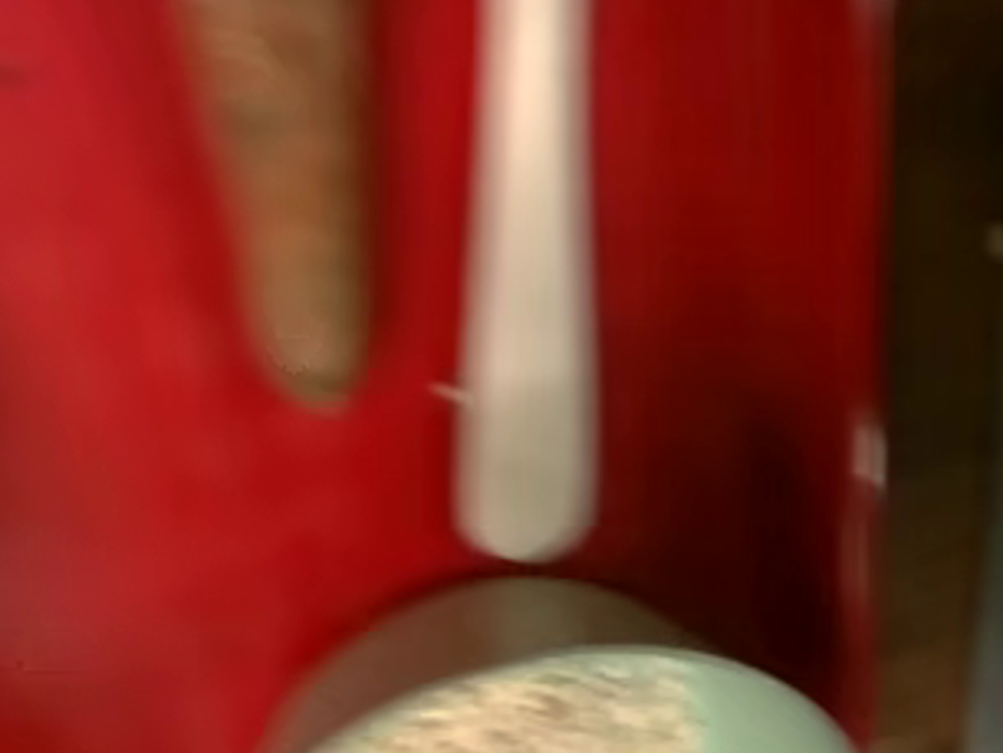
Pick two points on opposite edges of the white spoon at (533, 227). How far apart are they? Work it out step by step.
Actual span ~ 1.9 cm
Opposite edges: (472, 225), (588, 229)
Apparent span = sqrt((588 - 472)**2 + (229 - 225)**2) = 116 px
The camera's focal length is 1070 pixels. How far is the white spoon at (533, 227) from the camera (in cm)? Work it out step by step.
Distance from the camera = focal length * actual span / apparent span = 1070 * 1.9 / 116 = 17.5 cm
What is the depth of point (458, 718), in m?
0.208
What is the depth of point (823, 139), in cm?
17.4
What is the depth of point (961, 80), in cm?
18.7
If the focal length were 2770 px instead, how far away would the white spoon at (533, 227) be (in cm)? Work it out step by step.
Distance from the camera = focal length * actual span / apparent span = 2770 * 1.9 / 116 = 45.4 cm
